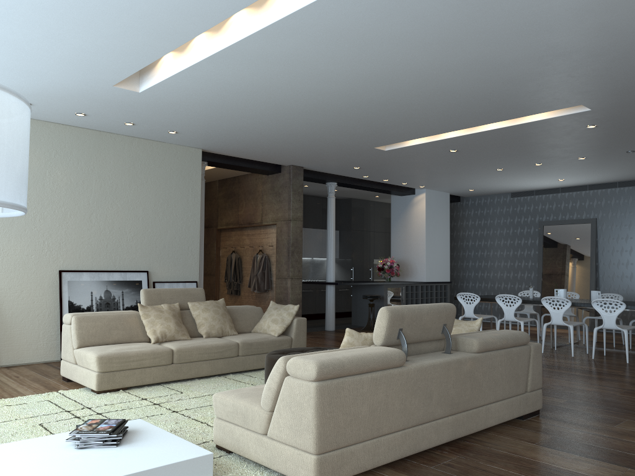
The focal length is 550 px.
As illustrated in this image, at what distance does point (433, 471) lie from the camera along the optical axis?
3.24 metres

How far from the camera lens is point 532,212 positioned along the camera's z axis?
482 inches

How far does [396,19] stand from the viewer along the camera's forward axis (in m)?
3.99

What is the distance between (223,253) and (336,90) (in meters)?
6.28

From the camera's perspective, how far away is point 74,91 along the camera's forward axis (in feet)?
18.7

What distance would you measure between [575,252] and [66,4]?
1061cm

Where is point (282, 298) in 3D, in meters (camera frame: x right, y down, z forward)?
(-0.61, 1.05, 9.59)

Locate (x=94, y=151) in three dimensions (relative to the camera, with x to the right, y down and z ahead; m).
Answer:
(-2.95, -1.14, 7.26)

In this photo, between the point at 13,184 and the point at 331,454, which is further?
the point at 331,454

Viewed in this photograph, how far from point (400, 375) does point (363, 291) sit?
8.29m

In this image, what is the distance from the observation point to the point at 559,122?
6677 millimetres

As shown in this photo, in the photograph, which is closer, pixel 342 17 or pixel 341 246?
pixel 342 17

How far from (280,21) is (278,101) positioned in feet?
6.34

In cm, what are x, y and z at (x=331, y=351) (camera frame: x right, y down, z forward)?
(8, 69, 333)

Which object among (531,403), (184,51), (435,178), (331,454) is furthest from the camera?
(435,178)

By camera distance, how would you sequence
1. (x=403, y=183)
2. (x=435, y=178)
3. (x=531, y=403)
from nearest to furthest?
1. (x=531, y=403)
2. (x=435, y=178)
3. (x=403, y=183)

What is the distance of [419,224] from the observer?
40.3 ft

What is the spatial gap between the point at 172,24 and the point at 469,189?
9.35m

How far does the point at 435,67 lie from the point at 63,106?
4140 mm

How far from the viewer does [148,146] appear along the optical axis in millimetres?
7781

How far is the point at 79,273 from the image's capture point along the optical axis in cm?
705

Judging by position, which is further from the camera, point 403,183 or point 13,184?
point 403,183

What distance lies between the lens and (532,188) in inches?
470
